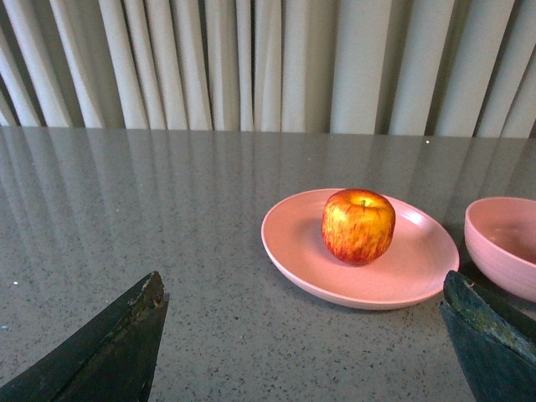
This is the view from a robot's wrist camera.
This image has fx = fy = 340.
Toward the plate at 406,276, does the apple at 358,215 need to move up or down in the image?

down

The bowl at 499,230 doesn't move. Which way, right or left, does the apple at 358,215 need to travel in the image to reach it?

right

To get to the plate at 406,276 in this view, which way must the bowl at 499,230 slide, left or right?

left

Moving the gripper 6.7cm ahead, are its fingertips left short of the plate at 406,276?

Yep.

